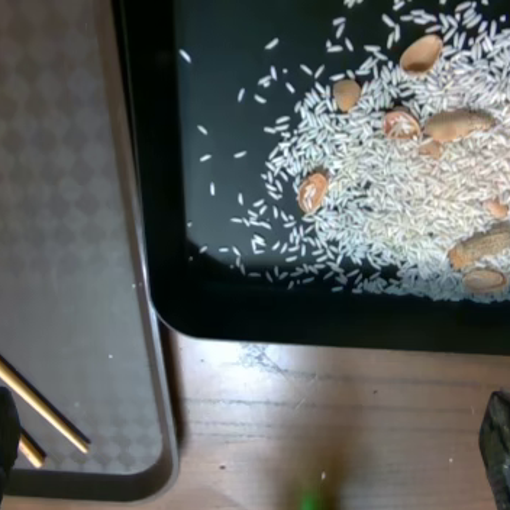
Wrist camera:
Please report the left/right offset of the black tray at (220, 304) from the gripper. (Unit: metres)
It's 0.013 metres to the left.
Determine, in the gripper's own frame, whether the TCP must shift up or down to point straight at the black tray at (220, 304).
The gripper should go down.
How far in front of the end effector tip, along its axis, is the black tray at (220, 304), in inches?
Around 6.0 inches forward.
